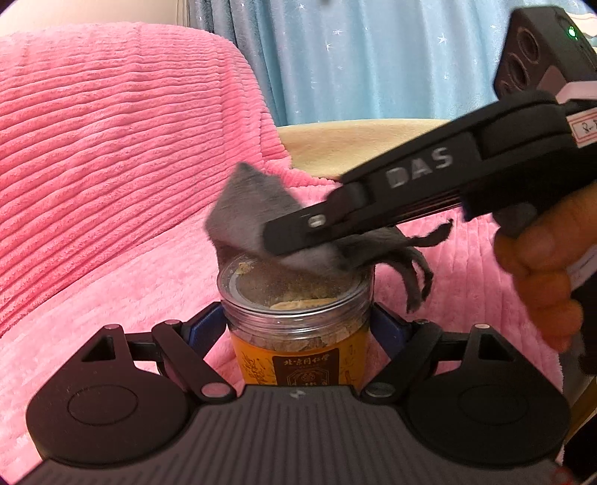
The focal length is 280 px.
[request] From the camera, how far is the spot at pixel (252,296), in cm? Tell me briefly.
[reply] Roughly 12.6 centimetres from the viewpoint.
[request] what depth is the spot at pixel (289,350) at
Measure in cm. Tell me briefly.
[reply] Close to 11.7 centimetres.
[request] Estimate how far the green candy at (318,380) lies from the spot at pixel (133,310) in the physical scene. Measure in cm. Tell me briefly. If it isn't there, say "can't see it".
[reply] can't see it
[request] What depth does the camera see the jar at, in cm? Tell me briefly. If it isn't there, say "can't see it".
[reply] Maybe 11.4 centimetres.
